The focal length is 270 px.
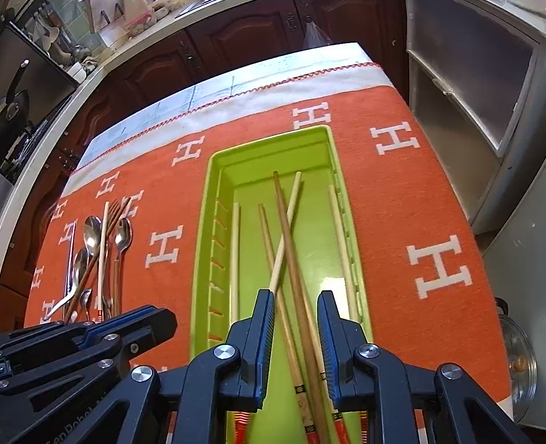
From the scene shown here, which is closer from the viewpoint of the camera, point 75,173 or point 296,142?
point 296,142

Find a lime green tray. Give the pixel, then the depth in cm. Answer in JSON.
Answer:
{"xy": [206, 216], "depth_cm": 25.7}

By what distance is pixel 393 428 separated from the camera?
0.046 m

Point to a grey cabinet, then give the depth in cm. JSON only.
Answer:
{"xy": [473, 75], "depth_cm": 50.7}

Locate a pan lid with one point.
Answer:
(517, 354)

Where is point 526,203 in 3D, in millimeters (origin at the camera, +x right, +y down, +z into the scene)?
(618, -54, 451)

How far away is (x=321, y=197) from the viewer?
0.280 m

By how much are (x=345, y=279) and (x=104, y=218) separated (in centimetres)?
35.8

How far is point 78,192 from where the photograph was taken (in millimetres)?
514

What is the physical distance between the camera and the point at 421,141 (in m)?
0.280

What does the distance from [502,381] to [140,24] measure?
5.700 ft

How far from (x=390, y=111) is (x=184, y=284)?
0.337 metres

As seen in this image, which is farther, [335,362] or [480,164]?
[480,164]

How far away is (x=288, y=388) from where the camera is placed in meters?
0.193

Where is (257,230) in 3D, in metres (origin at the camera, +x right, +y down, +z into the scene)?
(-0.017, 0.008, 0.284)

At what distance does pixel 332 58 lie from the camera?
0.457 meters

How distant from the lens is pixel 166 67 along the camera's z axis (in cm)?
94.5

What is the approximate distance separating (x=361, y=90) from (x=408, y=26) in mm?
780

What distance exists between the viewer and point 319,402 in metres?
0.175

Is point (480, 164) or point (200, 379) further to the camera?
point (480, 164)
